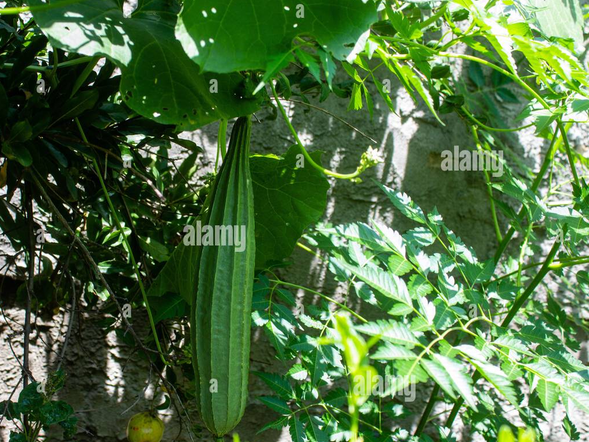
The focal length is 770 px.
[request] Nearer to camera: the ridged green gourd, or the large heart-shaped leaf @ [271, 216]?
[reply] The ridged green gourd.
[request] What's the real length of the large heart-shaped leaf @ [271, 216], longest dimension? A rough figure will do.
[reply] 24 centimetres.
